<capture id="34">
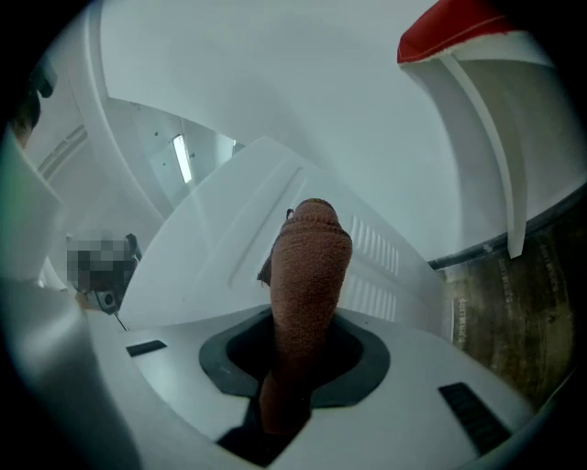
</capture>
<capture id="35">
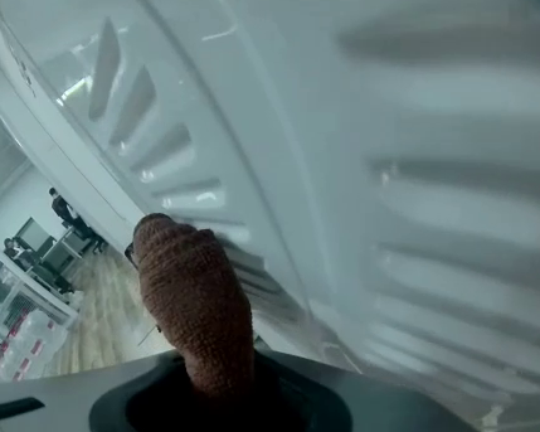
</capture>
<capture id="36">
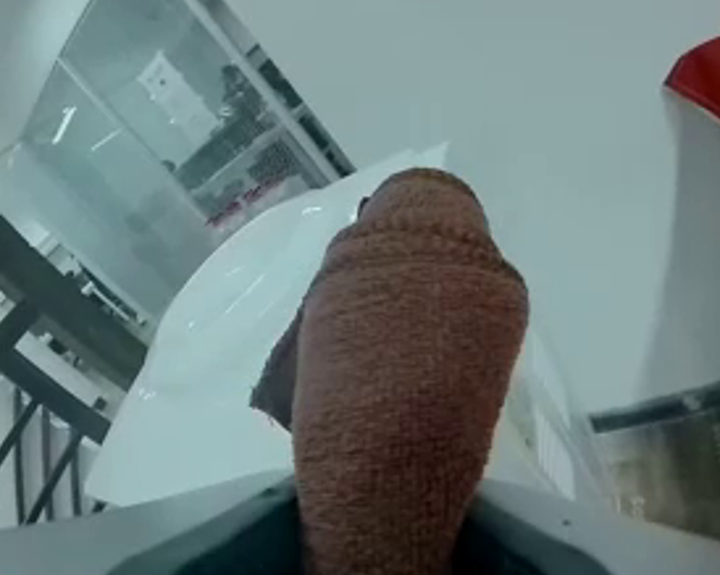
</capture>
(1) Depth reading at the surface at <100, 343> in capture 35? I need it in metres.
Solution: about 0.760 meters
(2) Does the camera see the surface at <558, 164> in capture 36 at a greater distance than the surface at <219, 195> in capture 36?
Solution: nope
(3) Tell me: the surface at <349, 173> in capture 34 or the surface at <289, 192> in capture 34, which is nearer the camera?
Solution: the surface at <289, 192> in capture 34
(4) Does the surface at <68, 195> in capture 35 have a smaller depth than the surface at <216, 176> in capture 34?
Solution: nope
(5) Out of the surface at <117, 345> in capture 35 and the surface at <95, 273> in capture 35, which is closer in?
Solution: the surface at <117, 345> in capture 35
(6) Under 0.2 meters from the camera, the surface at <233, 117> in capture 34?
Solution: nope
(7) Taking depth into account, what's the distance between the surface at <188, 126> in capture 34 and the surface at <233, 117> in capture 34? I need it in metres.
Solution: about 2.746 meters
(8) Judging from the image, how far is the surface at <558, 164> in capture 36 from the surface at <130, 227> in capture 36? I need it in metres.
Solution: about 4.128 meters
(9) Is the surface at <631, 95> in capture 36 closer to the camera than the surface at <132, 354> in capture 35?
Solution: yep
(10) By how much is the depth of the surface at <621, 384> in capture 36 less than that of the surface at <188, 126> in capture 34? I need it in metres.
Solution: 1.010 meters
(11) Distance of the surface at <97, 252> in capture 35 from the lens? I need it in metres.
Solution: about 2.550 meters
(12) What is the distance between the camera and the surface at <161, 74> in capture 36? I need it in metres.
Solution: about 2.437 meters
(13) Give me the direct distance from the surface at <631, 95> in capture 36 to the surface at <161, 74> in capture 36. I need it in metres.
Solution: about 2.993 meters
